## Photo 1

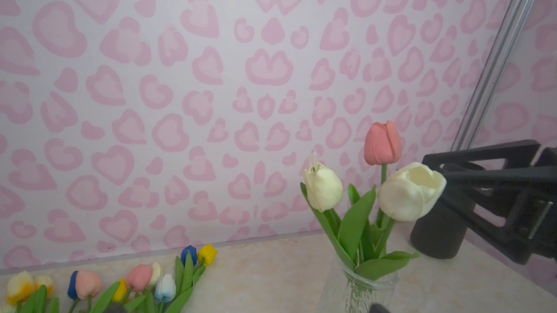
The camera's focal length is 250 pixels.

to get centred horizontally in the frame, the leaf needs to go right.
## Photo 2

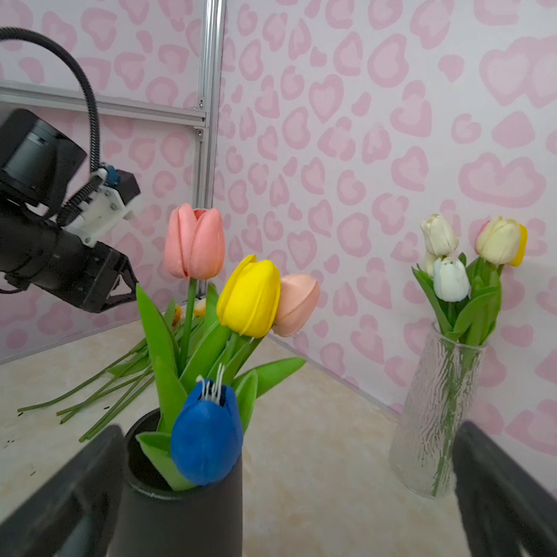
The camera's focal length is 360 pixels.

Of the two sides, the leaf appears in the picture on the left.
